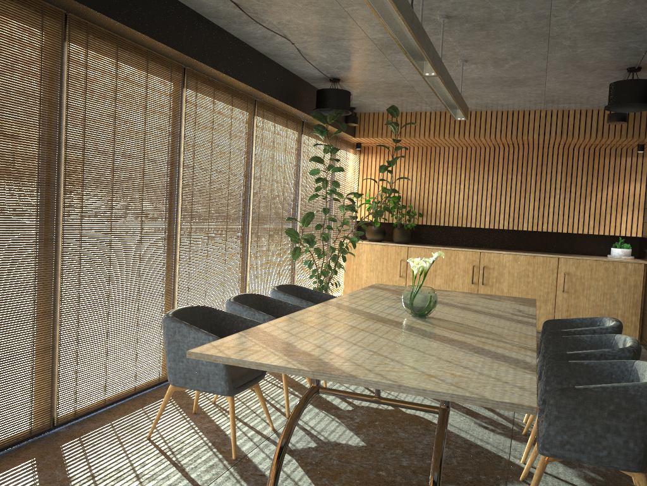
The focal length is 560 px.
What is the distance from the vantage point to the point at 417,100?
27.5 ft

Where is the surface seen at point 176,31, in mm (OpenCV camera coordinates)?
(-1269, -1820, 4840)

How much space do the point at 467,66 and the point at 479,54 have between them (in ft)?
1.58

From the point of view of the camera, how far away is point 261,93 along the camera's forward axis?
21.2ft

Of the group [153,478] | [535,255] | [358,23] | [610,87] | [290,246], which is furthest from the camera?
[535,255]

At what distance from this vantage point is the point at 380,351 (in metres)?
3.33

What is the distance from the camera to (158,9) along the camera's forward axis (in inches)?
181

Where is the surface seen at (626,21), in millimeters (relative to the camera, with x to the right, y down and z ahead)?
(2579, -1879, 4769)

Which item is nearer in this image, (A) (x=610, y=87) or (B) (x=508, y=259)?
(A) (x=610, y=87)

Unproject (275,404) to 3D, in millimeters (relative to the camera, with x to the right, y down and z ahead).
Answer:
(-435, 1447, 5041)

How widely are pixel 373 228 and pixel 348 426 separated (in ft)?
19.6

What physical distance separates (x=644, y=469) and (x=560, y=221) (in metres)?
7.09

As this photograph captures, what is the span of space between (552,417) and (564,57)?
420 cm

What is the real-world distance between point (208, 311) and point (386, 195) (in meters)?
6.80

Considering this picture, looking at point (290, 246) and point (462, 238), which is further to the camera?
point (462, 238)

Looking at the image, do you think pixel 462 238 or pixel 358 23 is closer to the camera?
pixel 358 23

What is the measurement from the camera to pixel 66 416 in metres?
4.29

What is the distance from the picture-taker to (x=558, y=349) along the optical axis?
14.8 ft

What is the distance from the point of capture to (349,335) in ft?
12.3

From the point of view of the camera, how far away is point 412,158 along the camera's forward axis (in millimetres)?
10424

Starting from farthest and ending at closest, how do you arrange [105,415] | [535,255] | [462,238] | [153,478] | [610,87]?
[462,238] > [535,255] > [610,87] > [105,415] > [153,478]

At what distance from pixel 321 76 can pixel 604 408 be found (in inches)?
213

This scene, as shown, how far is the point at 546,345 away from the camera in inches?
179
